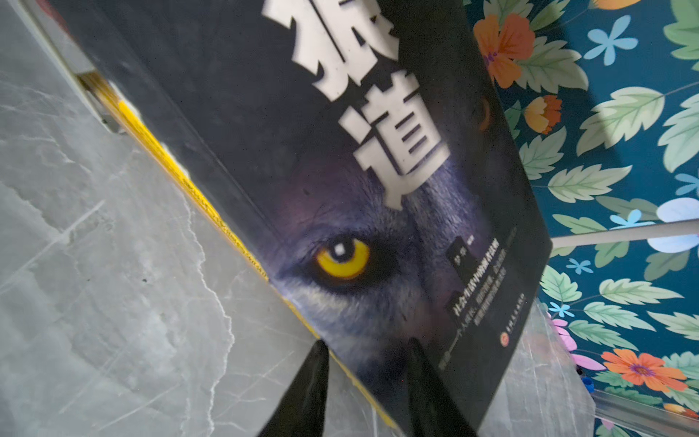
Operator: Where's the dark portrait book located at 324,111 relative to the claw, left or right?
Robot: Left
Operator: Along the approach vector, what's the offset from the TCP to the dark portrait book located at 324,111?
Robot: Roughly 0.032 metres
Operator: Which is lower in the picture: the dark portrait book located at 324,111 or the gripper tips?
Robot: The gripper tips
